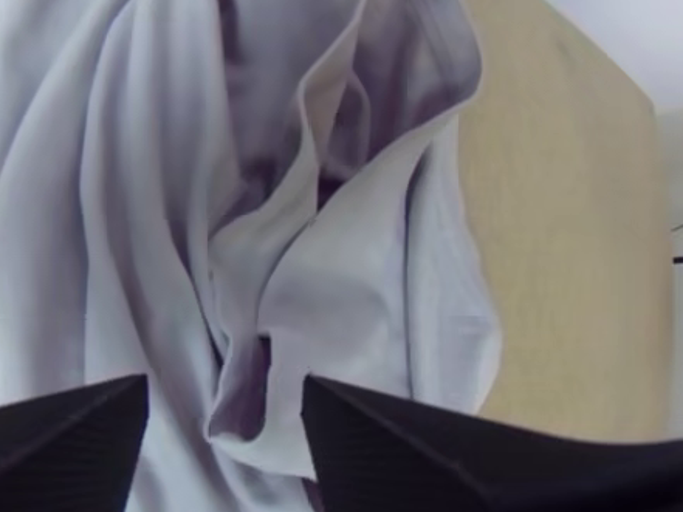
For the spot at [389, 85] versus the spot at [220, 84], the deeper object is the spot at [389, 85].
Between the spot at [521, 293] and the spot at [99, 23], the one that lies farther from the camera is the spot at [521, 293].
Checking the spot at [195, 436] against the spot at [536, 58], the one with less depth is the spot at [195, 436].
A straight line from the spot at [99, 23] to the spot at [536, 58] would be 0.33 meters long.
The estimated distance from the spot at [521, 293] to the spot at [195, 436] is 0.23 meters.
From the lens, the spot at [61, 316] is about 0.13 meters away.
